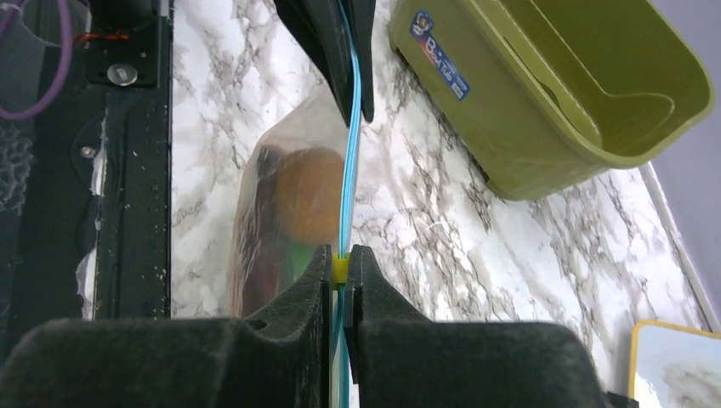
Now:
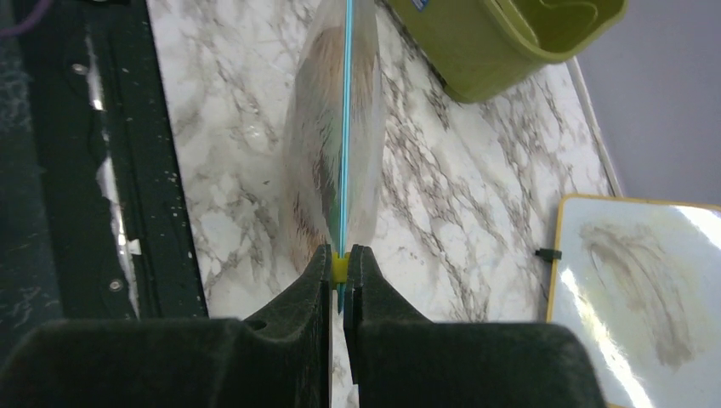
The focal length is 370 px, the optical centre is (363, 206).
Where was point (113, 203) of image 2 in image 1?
[87, 302]
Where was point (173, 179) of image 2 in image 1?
[161, 276]
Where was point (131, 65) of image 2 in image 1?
[141, 149]
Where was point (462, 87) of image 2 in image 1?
[508, 183]
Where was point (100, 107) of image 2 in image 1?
[100, 192]
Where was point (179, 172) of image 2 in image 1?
[169, 269]
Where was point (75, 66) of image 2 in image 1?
[84, 149]
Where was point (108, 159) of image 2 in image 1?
[94, 250]
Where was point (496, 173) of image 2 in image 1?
[549, 286]
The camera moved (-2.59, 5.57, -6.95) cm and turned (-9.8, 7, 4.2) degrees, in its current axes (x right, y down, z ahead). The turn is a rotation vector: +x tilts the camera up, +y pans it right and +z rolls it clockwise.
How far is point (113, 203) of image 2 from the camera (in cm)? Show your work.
Match in image 1: (87, 302)
Lens distortion: small
With the camera's turn undone = (87, 302) rotated by (9.8, -7, -4.2) degrees = (28, 266)
Parallax in x = 28 − 113 = -85 px
Pixels from centre = 28 − 363 = -335 px
Depth = (focal length × move right − pixels from centre × move ahead) / parallax = (370 × (-2.59) − (-335) × (-6.95)) / (-85) = (-958.3 − 2328.25) / (-85) = -3286.55 / (-85) = 38.7 cm
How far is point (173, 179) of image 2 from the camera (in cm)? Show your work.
Match in image 1: (161, 276)
Lens distortion: small
With the camera's turn undone = (161, 276) rotated by (9.8, -7, -4.2) degrees = (107, 232)
Parallax in x = 107 − 173 = -66 px
Pixels from centre = 107 − 363 = -256 px
Depth = (focal length × move right − pixels from centre × move ahead) / parallax = (370 × (-2.59) − (-256) × (-6.95)) / (-66) = (-958.3 − 1779.2) / (-66) = -2737.5 / (-66) = 41.5 cm
